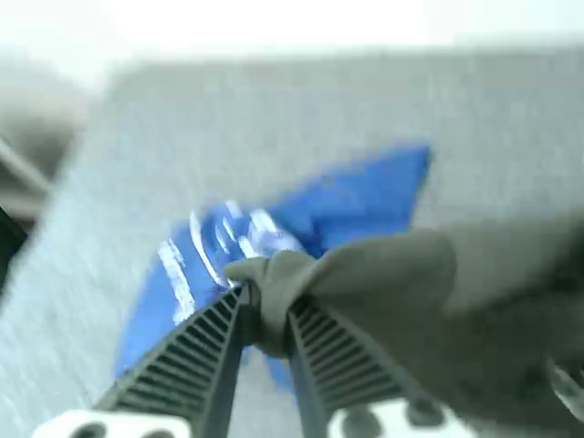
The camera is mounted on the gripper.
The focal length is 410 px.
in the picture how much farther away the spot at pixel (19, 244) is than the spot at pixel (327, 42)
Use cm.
8.1

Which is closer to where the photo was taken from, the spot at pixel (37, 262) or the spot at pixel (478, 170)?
spot at pixel (478, 170)

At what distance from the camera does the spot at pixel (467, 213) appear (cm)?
35.2

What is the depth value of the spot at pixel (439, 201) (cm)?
36.3

